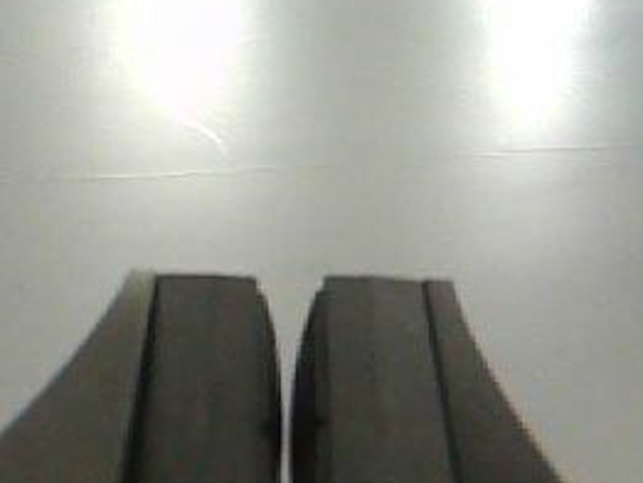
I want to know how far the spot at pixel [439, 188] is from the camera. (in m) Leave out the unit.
2.049

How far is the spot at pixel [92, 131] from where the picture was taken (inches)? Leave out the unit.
87.1

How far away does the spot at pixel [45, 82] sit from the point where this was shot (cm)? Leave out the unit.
239.8

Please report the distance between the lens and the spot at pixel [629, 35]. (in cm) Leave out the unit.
261.3

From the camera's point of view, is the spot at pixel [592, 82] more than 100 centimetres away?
yep

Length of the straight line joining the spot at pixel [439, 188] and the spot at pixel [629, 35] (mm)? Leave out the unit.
808

